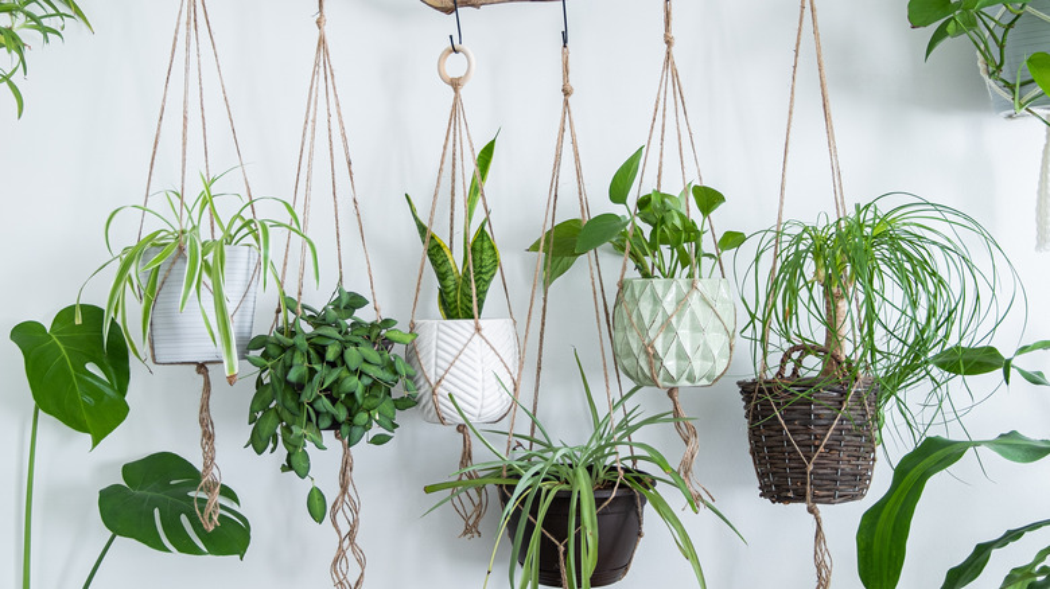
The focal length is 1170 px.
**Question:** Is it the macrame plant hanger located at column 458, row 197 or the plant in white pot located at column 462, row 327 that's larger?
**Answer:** the macrame plant hanger

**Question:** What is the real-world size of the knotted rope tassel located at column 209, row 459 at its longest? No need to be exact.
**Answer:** 0.2m

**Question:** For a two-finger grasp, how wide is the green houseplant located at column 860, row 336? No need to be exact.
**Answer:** 0.3m

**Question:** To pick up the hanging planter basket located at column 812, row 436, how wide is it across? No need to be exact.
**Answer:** 0.2m

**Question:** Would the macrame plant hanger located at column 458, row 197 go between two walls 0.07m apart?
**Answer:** no

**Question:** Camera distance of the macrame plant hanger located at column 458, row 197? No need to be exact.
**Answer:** 1.7m

